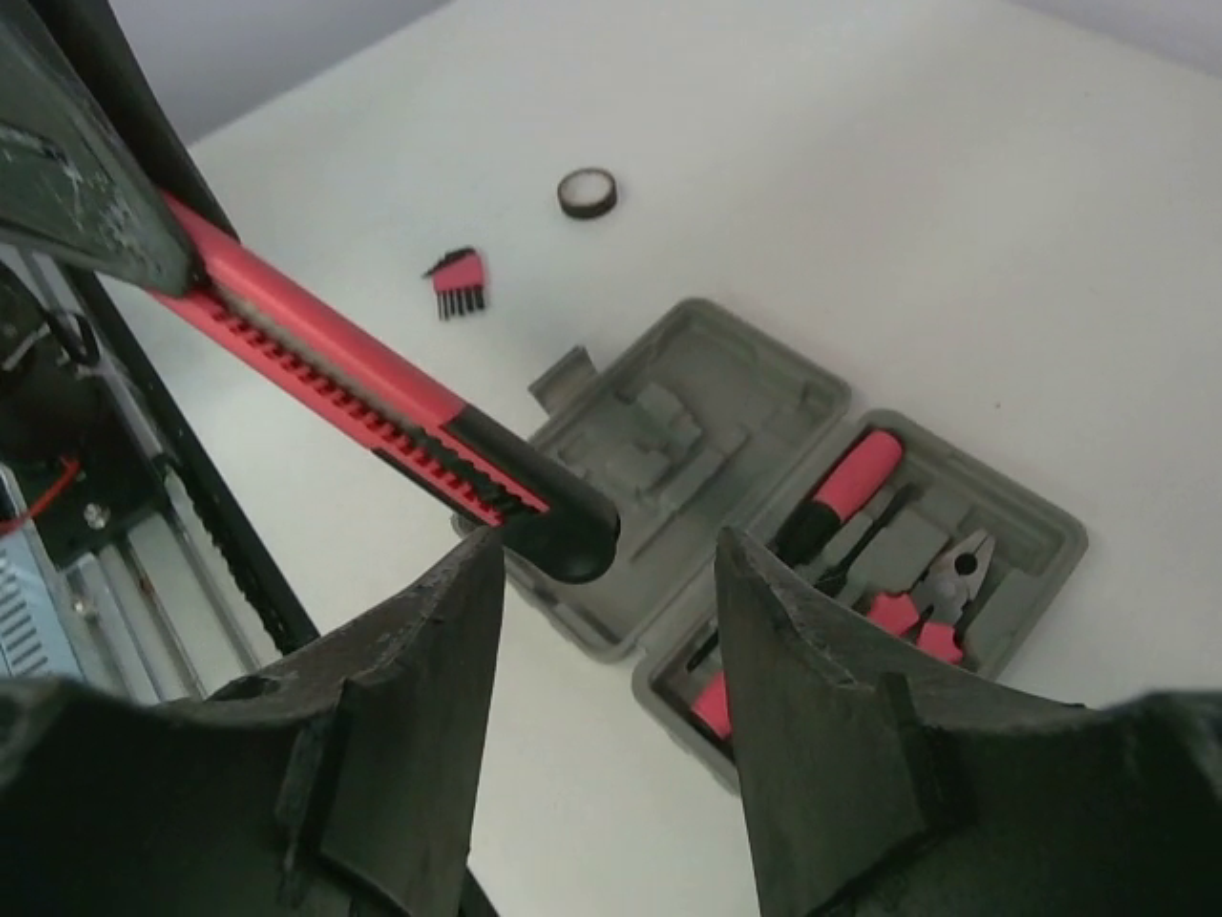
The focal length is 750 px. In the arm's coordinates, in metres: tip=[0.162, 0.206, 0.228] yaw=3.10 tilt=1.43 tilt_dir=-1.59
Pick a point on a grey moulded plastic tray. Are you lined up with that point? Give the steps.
Grey moulded plastic tray: at (711, 428)
Where the gripper would land if it went straight down: (676, 733)
Gap right in the image ≈ 0.026 m
Gap up in the image ≈ 0.167 m
Image right, in the arm's axes = (cos(yaw), sin(yaw)) = (cos(3.10), sin(3.10)) = (-0.999, 0.042)
Image up, in the arm's axes = (-sin(yaw), cos(yaw)) = (-0.042, -0.999)
Move = gap right * image right + gap up * image up = 0.026 * (-0.999, 0.042) + 0.167 * (-0.042, -0.999) = (-0.033, -0.166) m
Goal = tip + move = (0.162, 0.206) + (-0.033, -0.166) = (0.129, 0.040) m
Length of the move = sqrt((-0.033)^2 + (-0.166)^2) = 0.169 m
Lined up (within 0.02 m)? 0.169 >= 0.02, so no
